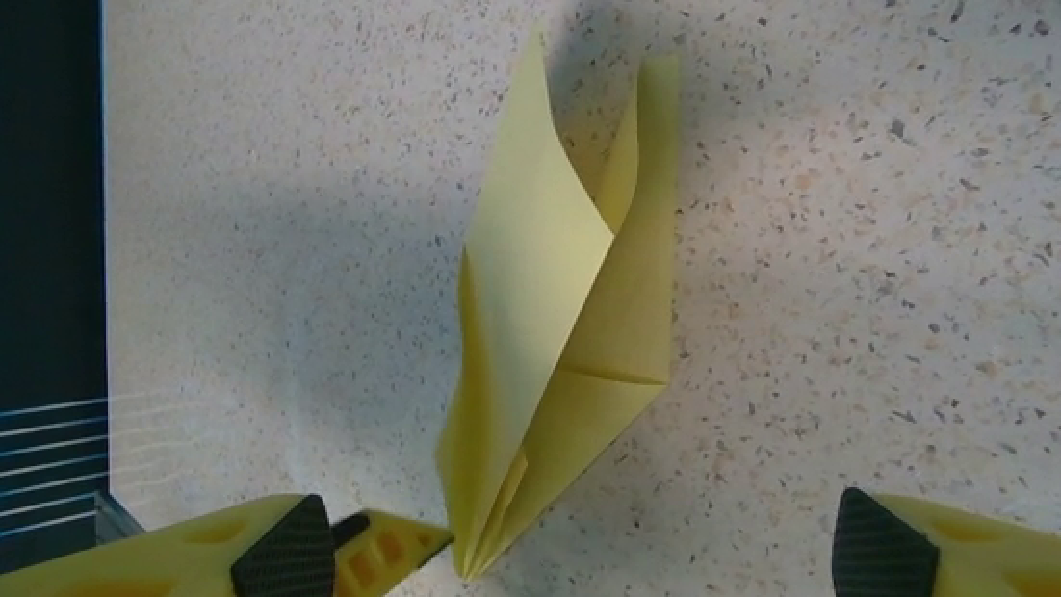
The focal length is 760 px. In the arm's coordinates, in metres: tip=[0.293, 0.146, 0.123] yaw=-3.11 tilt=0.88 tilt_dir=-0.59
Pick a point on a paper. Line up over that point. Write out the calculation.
Paper: pixel (520, 415)
Going straight down, the gripper lands at: (930, 397)
Offset right in the picture ≈ -0.117 m
Offset up in the picture ≈ -0.017 m
Picture right, in the arm's axes = (cos(yaw), sin(yaw)) = (cos(-3.11), sin(-3.11)) = (-1.000, -0.032)
Picture up, in the arm's axes = (-sin(yaw), cos(yaw)) = (0.032, -1.000)
Move = offset right × picture right + offset up × picture up = -0.117 × (-1.000, -0.032) + (-0.017) × (0.032, -1.000) = (0.116, 0.021) m
New position = tip + move = (0.293, 0.146) + (0.116, 0.021) = (0.409, 0.167) m
Length of the move = √(0.116² + 0.021²) = 0.118 m
Lined up before the move (within 0.02 m)? 0.118 ≥ 0.02, so no
